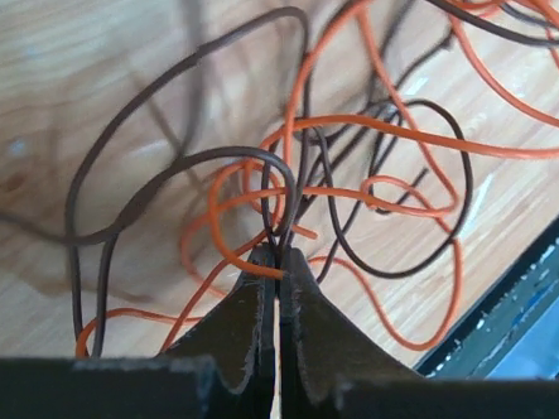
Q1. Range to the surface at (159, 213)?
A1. 12.8 centimetres.

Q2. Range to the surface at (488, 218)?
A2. 28.0 centimetres.

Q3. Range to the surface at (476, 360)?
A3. 41.0 centimetres.

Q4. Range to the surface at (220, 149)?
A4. 12.4 centimetres.

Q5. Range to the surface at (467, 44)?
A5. 17.1 centimetres.

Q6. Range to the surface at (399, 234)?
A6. 22.0 centimetres.

